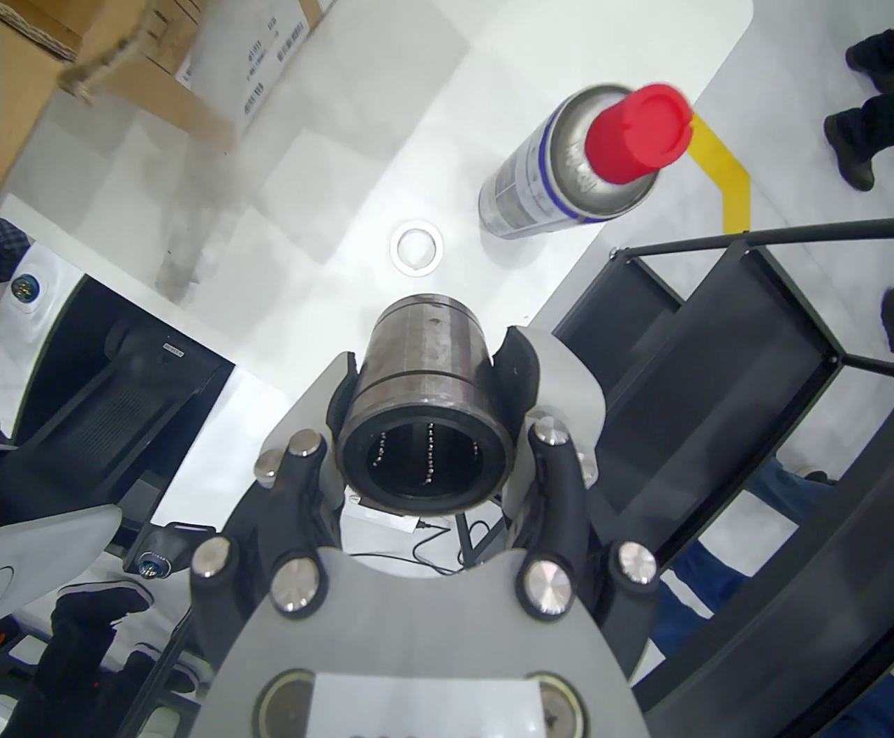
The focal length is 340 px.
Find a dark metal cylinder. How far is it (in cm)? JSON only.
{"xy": [422, 411], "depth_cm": 8.8}
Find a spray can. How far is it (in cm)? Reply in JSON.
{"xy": [566, 182], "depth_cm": 15.2}
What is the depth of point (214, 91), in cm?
21.7
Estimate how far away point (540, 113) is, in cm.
28.3
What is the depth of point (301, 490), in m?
0.08
